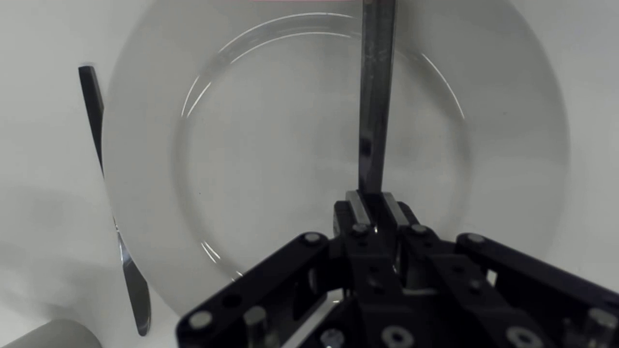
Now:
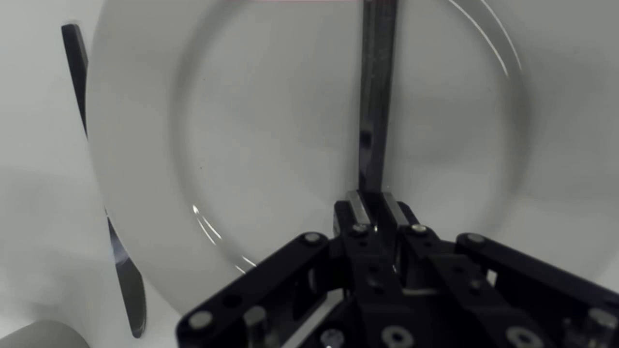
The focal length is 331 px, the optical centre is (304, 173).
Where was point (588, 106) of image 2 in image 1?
[512, 154]
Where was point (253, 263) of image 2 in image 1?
[244, 272]
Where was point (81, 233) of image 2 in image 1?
[93, 244]
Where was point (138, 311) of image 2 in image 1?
[143, 311]
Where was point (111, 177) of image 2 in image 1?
[123, 200]
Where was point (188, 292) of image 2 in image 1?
[188, 297]
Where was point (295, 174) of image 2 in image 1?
[279, 199]
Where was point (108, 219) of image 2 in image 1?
[117, 233]
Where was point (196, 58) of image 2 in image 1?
[195, 101]
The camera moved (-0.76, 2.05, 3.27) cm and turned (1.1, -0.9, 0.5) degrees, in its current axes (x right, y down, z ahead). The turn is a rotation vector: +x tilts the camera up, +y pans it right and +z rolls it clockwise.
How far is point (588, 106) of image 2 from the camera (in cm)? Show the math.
Same point in image 1: (512, 154)
Lens distortion: small
With the camera's turn undone = (512, 154) rotated by (-1.1, 0.9, -0.5) degrees = (519, 158)
Parallax in x = 519 - 588 = -69 px
Pixels from centre = 519 - 304 = 215 px
Depth = (focal length * move right - pixels from centre * move ahead) / parallax = (331 * (-0.76) - 215 * 3.27) / (-69) = (-251.56 - 703.05) / (-69) = -954.61 / (-69) = 13.8 cm
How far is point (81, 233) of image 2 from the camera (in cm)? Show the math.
Same point in image 1: (93, 244)
Lens distortion: small
With the camera's turn undone = (93, 244) rotated by (-1.1, 0.9, -0.5) degrees = (100, 252)
Parallax in x = 100 - 81 = 19 px
Pixels from centre = 100 - 304 = -204 px
Depth = (focal length * move right - pixels from centre * move ahead) / parallax = (331 * (-0.76) - (-204) * 3.27) / 19 = (-251.56 - (-667.08)) / 19 = 415.52 / 19 = 21.9 cm
